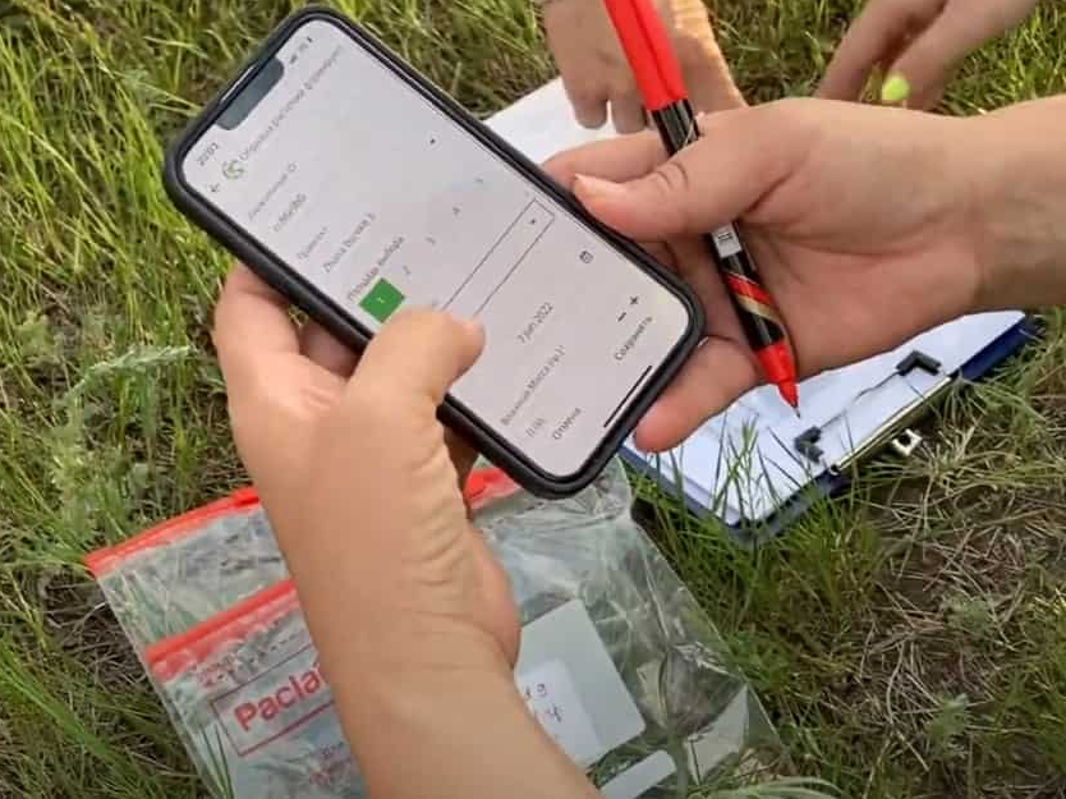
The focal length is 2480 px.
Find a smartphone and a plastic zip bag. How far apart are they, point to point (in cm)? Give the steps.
Smartphone: at (432, 239), depth ≈ 70.7 cm
Plastic zip bag: at (568, 657), depth ≈ 77.8 cm
Difference in the image plane ≈ 13.7 cm
Depth difference = 77.8 - 70.7 = 7.1 cm
Straight-line distance = √(difference in the image plane² + depth difference²) = √(13.7² + 7.1²) = 15.4 cm
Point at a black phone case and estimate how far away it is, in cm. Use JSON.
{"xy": [352, 330], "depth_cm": 69.1}
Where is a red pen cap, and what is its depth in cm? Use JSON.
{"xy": [632, 14], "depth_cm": 71.4}
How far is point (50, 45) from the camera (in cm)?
91.0
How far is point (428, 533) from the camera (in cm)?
62.6
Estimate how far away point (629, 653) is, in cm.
78.3
